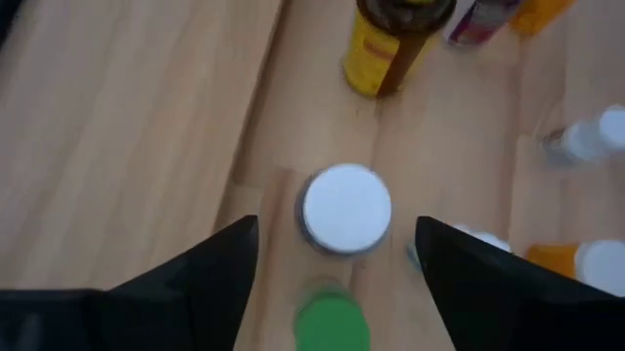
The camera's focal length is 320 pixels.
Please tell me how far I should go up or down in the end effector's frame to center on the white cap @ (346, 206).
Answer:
0.8 inches down
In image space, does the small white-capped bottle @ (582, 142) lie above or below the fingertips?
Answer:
above
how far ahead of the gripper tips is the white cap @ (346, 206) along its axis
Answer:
2.6 inches
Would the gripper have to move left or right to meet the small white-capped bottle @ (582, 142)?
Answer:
right
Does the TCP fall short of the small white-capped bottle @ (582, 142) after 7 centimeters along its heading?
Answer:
yes
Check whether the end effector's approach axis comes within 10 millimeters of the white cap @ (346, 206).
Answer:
no
